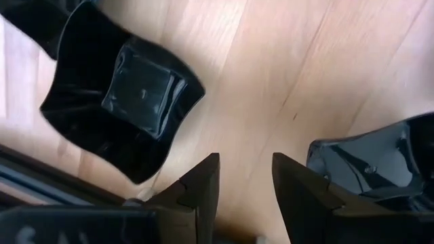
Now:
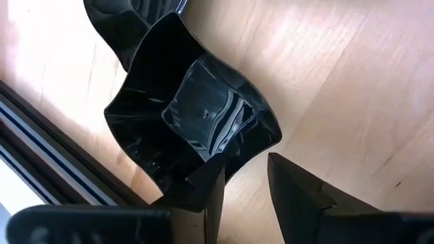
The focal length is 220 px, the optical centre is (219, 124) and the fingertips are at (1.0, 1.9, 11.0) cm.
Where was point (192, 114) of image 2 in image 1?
[131, 97]
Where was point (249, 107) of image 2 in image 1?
[180, 78]
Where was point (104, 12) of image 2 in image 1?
[15, 1]
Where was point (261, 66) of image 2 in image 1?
[179, 39]
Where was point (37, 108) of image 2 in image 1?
out of view
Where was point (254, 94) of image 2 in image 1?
[181, 66]
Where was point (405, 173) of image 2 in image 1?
[298, 108]
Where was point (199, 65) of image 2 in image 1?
[129, 49]
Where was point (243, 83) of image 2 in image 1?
[170, 58]
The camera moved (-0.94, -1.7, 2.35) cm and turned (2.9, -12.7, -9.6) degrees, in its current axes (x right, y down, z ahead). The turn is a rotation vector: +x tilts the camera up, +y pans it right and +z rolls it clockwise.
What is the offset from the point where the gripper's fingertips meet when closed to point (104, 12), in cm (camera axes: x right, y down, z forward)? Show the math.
In image 1: (15, 1)
Lens distortion: small
Corrected for the turn = (15, 1) rotated by (-2.9, 12.7, 9.6) degrees = (112, 8)
Parallax in x = 112 − 104 = 8 px, too small to triangulate
Estimated depth ≈ 14.4 cm
Right of the camera = (x − centre x) × depth / focal length = (104 − 219) × 14.4 / 220 = -7.5 cm
Down from the camera = (y − centre y) × depth / focal length = (12 − 124) × 14.4 / 220 = -7.3 cm
Offset = (right, down, depth) − fingertips = (-7.5, -7.3, 14.4) − (1.0, 1.9, 11.0) = (-8.5, -9.2, 3.4) cm
Between the fingers? no
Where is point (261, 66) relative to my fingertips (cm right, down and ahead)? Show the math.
In image 1: (179, 39)
Lens distortion: small
Corrected for the turn = (179, 39) rotated by (-2.9, 12.7, 9.6) degrees = (242, 51)
Parallax in x = 242 − 261 = -19 px
Pixels from centre = 242 − 219 = 23 px
Depth = (focal length × move right − pixels from centre × move ahead) / parallax = (220 × (-0.94) − 23 × 2.35) / (-19) = (-206.8 − 54.05) / (-19) = -260.85 / (-19) = 13.7 cm
Right of the camera = (x − centre x) × depth / focal length = (261 − 219) × 13.7 / 220 = 2.6 cm
Down from the camera = (y − centre y) × depth / focal length = (66 − 124) × 13.7 / 220 = -3.6 cm
Offset = (right, down, depth) − fingertips = (2.6, -3.6, 13.7) − (1.0, 1.9, 11.0) = (1.6, -5.5, 2.7) cm
Between the fingers? no
